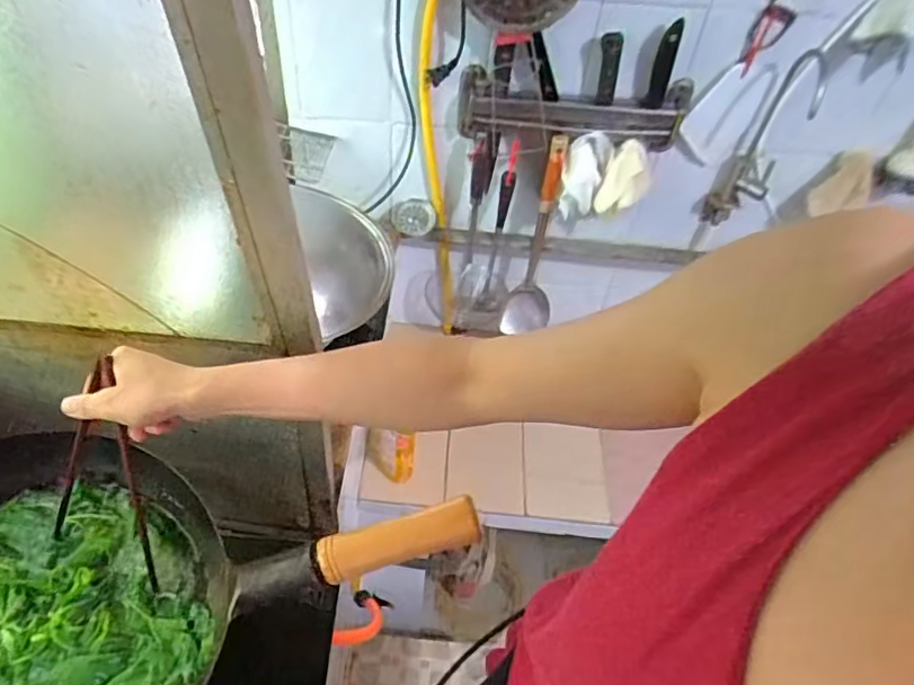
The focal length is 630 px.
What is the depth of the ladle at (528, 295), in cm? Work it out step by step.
Edges: (561, 134), (522, 333)
Real size ≈ 35.4 cm
Apparent size = √((561 - 522)² + (333 - 134)²) = 203 px
Depth = focal length · real size / apparent size = 630 · 35.4 / 203 = 109.9 cm
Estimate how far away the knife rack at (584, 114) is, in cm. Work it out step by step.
Edges: (458, 97), (672, 143)
Real size ≈ 33.2 cm
Apparent size = √((672 - 458)² + (143 - 97)²) = 219 px
Depth = focal length · real size / apparent size = 630 · 33.2 / 219 = 95.5 cm
